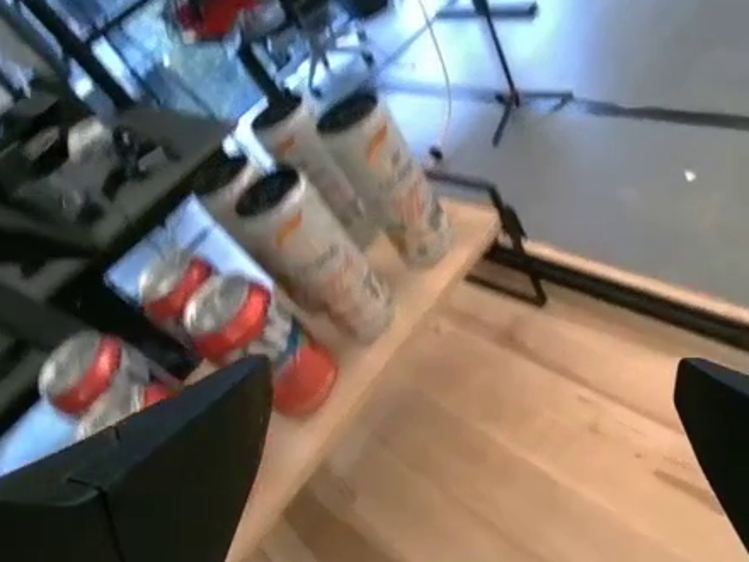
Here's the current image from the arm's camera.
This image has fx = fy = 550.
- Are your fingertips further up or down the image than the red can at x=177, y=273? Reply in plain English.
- The fingertips are further down in the image.
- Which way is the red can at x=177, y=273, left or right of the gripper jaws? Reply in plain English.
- Should be left.
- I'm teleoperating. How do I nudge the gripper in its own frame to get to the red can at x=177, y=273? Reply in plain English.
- You'd move 21.7 centimeters left, 9.1 centimeters down and 31.9 centimeters forward.
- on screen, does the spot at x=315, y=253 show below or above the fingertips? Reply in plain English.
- In the 2D image, the spot at x=315, y=253 is above the fingertips.
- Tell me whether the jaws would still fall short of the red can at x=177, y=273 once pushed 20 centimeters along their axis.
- Yes
